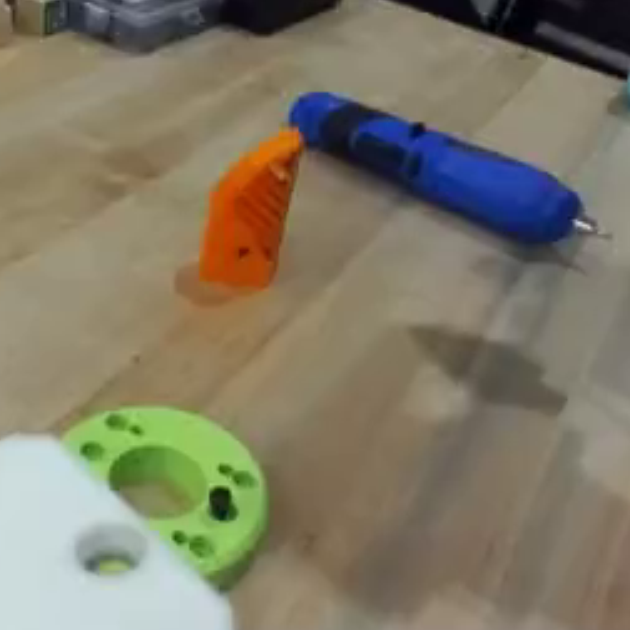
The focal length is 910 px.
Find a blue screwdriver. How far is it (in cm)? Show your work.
Position in the image: (484, 185)
Edge pixels: (290, 114), (604, 232)
Size in pixels = √((604 − 290)² + (232 − 114)²) = 335 px
Real size ≈ 22.3 cm
Distance from the camera = focal length × real size ÷ size in pixels = 910 × 22.3 ÷ 335 = 60.6 cm
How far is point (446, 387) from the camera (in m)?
0.457
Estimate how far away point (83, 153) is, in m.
0.584
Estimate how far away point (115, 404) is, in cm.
40.6
